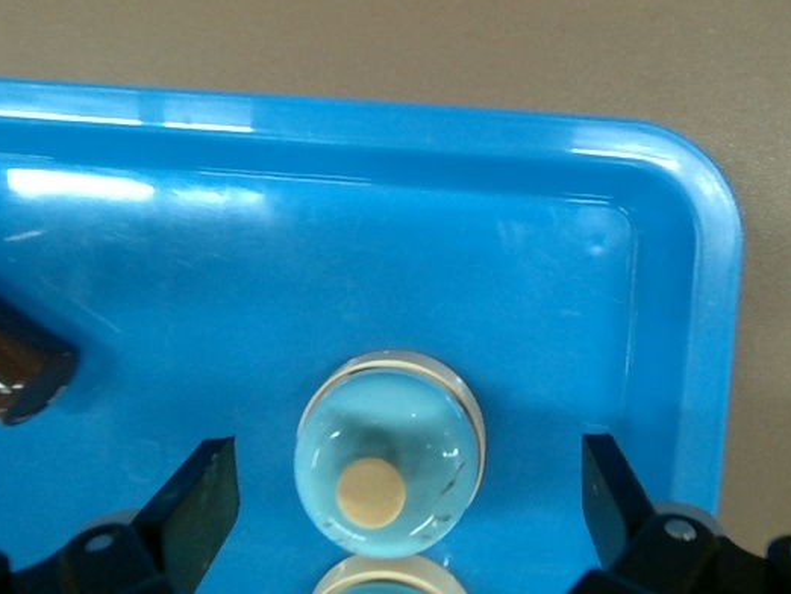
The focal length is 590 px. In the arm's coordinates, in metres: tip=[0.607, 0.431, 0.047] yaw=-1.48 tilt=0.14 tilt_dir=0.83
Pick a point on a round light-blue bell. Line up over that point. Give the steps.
Round light-blue bell: pixel (393, 456)
Spot straight below the gripper: (414, 431)
Error right in the image: about -0.007 m
Error up in the image: about -0.006 m
Image right, in the arm's axes = (cos(yaw), sin(yaw)) = (cos(-1.48), sin(-1.48)) = (0.091, -0.996)
Image up, in the arm's axes = (-sin(yaw), cos(yaw)) = (0.996, 0.091)
Move = error right * image right + error up * image up = -0.007 * (0.091, -0.996) + (-0.006) * (0.996, 0.091) = (-0.007, 0.006) m
Target = tip + move = (0.607, 0.431) + (-0.007, 0.006) = (0.600, 0.437) m
Length of the move = sqrt((-0.007)^2 + 0.006^2) = 0.009 m
Lined up to begin with (within 0.02 m)? 0.009 < 0.02, so yes
